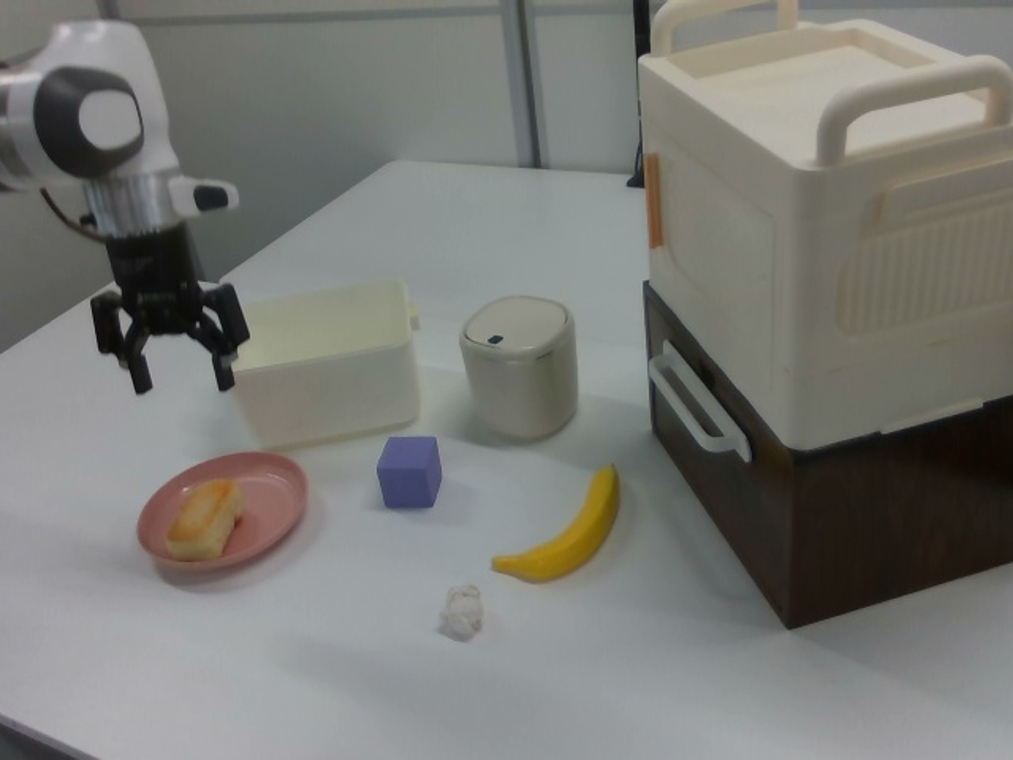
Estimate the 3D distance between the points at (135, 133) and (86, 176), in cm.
5.9
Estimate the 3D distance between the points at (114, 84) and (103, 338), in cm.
26.4
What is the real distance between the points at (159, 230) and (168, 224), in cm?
1.1
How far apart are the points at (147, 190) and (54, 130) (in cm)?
12.0
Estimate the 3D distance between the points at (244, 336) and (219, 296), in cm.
5.1
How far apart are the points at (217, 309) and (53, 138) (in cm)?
21.8
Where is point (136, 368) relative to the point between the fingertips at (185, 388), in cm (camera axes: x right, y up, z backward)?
-4.7, 2.1, 0.6
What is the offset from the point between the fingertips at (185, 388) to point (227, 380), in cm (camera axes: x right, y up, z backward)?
4.8, 0.8, 2.2
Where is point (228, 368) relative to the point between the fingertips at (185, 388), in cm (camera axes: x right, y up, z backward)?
5.1, 2.0, 2.6
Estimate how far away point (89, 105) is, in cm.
76.8
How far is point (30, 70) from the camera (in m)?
0.768
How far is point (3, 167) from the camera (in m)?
0.773
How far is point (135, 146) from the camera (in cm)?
82.6
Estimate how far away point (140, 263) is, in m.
0.886
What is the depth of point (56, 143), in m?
0.754
